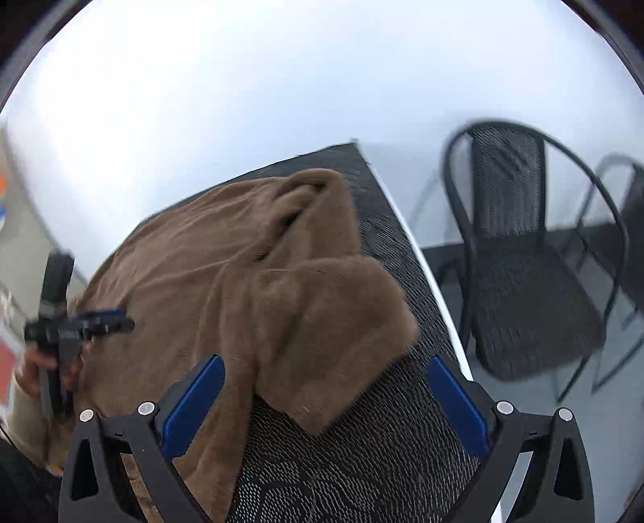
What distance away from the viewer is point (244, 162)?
2.077 ft

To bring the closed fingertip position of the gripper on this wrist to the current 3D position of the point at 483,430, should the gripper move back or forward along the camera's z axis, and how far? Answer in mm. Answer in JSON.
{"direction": "back", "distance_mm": 74}

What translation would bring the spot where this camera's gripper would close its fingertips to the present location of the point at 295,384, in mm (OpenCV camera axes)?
(-19, 30, 19)

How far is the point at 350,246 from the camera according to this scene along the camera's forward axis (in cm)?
22.5

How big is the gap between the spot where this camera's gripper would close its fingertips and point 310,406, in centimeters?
4.2

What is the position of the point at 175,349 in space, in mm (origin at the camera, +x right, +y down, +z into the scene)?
(-149, 70, 210)

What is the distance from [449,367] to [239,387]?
0.432 ft

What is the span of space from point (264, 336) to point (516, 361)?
0.436 meters

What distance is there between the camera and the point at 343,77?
466mm

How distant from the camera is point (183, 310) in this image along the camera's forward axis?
248mm

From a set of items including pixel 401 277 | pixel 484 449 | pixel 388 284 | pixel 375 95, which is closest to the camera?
pixel 484 449

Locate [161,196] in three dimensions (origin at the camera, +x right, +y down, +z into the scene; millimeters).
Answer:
(-551, -282, 678)

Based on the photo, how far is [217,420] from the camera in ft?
0.454

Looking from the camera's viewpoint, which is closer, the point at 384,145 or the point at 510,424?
the point at 510,424

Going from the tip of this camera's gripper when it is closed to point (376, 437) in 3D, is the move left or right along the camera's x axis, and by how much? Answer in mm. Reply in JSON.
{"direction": "right", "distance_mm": 29}

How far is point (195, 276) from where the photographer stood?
28.7 centimetres

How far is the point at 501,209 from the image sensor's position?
0.533 metres

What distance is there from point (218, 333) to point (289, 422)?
3.71 inches

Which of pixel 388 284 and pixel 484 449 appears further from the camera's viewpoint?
pixel 388 284

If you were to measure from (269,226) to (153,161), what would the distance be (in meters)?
0.663

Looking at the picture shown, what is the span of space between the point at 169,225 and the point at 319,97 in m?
0.476

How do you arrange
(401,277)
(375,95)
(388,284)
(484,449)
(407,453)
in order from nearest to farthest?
(484,449) → (407,453) → (388,284) → (401,277) → (375,95)

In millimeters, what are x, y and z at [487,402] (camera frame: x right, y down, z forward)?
(57, 43, 66)

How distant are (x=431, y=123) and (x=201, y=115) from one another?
0.637 m

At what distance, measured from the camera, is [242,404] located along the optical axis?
0.481 ft

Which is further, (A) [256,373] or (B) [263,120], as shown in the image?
(B) [263,120]

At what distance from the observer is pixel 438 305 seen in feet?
0.568
